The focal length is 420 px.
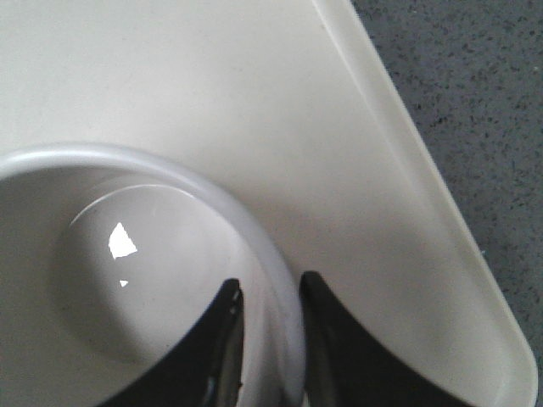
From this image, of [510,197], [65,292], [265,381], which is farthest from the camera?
[510,197]

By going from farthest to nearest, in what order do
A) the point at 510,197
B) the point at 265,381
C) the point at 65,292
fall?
the point at 510,197 > the point at 65,292 > the point at 265,381

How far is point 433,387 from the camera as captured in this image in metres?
0.06

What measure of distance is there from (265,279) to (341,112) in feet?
0.34

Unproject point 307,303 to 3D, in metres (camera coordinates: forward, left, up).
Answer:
(0.100, -0.009, -0.027)

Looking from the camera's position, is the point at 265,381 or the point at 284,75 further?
the point at 284,75

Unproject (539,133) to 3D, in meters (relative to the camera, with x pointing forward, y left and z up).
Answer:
(0.196, -0.126, 0.028)

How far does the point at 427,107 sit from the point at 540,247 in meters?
0.09

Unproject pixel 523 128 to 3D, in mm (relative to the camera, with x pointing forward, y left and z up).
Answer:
(195, -118, 30)

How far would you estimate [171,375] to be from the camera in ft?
0.23

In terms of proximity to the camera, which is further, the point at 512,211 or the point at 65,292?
the point at 512,211

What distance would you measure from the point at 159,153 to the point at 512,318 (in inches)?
6.59

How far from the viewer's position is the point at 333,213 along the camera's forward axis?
0.18 m

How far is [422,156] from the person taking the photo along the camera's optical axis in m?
0.18

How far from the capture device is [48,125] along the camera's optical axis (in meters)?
0.17

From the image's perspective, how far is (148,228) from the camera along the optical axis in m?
0.17

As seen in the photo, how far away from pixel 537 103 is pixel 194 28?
159 millimetres

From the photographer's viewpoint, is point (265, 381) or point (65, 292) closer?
point (265, 381)

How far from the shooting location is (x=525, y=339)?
0.19m

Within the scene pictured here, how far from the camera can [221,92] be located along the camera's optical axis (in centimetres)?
17.5

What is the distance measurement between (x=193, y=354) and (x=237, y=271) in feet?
0.31

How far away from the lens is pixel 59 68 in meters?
0.17

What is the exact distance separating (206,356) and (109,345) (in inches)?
4.36
